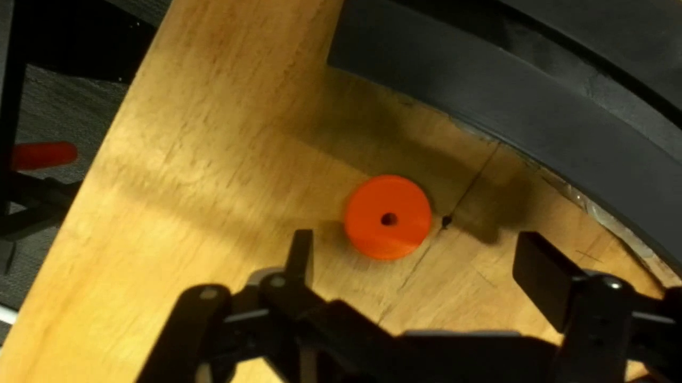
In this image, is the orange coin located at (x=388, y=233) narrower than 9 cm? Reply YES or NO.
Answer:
YES
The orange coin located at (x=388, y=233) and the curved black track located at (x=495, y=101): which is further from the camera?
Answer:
the orange coin
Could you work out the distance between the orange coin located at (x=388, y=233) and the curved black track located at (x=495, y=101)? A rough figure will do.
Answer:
0.07 m
